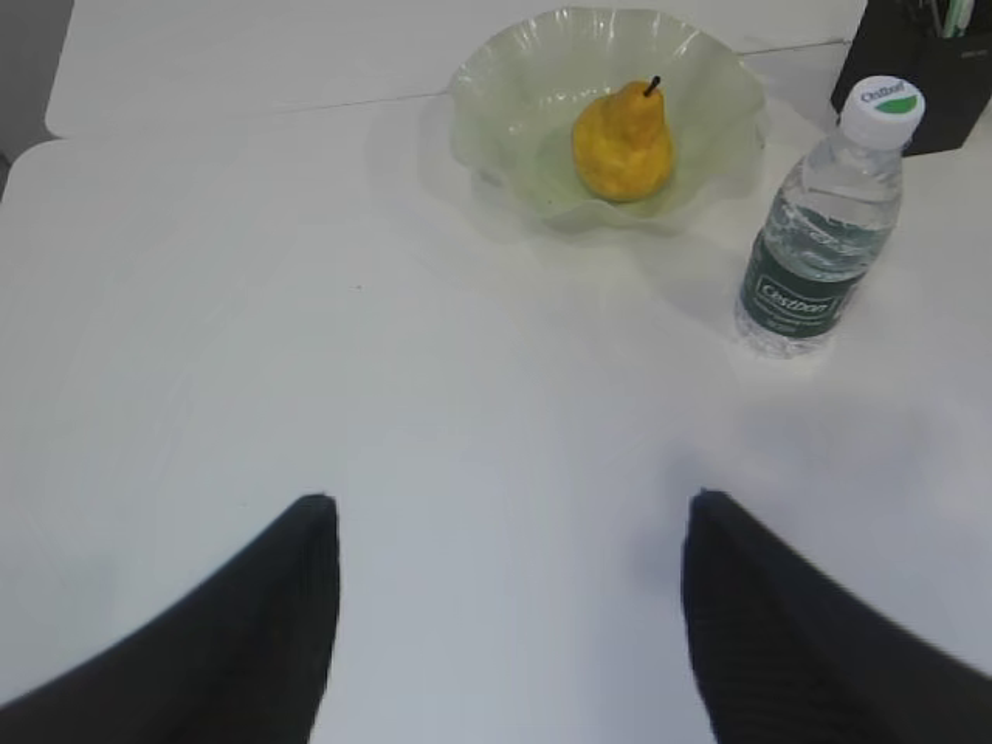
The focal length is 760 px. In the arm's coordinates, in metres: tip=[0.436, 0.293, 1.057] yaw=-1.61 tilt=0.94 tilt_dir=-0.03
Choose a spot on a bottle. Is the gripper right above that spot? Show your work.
Bottle: pixel (834, 208)
Spot straight below the gripper: (511, 742)
Error right in the image ≈ 0.157 m
Error up in the image ≈ 0.220 m
Image right, in the arm's axes = (cos(yaw), sin(yaw)) = (cos(-1.61), sin(-1.61)) = (-0.039, -0.999)
Image up, in the arm's axes = (-sin(yaw), cos(yaw)) = (0.999, -0.039)
Move = error right × image right + error up × image up = 0.157 × (-0.039, -0.999) + 0.220 × (0.999, -0.039) = (0.214, -0.165) m
Target = tip + move = (0.436, 0.293) + (0.214, -0.165) = (0.650, 0.128) m
Length of the move = √(0.214² + (-0.165)²) = 0.270 m
Lined up (within 0.02 m)? 0.270 ≥ 0.02, so no
